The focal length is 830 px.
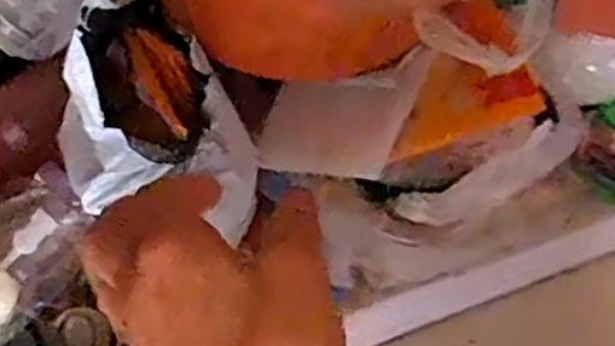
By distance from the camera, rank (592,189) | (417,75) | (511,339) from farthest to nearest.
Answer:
1. (511,339)
2. (592,189)
3. (417,75)

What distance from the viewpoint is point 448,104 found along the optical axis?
57.1cm

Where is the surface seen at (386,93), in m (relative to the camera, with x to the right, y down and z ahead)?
(0.052, -0.054, 0.567)

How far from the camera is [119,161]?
1.731 ft

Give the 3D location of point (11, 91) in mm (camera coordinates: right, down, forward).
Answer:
(-223, -61, 607)

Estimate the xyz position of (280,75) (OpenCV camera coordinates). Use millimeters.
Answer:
(-19, -67, 572)

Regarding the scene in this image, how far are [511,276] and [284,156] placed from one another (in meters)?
0.366

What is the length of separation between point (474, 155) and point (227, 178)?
176mm

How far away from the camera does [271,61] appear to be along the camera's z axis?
57.1 cm

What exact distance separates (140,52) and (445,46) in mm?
215

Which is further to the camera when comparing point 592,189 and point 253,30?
point 592,189

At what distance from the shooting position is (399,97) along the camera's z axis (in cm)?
56.5

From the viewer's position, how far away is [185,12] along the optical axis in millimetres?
564

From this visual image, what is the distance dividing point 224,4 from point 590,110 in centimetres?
34.6

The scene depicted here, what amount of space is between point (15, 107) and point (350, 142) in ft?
0.834

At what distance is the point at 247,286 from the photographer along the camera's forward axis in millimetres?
254

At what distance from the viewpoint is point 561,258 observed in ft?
2.811

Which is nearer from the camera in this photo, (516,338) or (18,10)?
(18,10)

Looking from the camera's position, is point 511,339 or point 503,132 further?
point 511,339

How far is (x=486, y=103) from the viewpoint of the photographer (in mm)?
566

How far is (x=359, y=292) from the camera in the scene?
63.1 cm

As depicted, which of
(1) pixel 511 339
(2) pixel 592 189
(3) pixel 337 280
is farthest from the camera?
(1) pixel 511 339

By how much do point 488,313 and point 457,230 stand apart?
0.802 feet
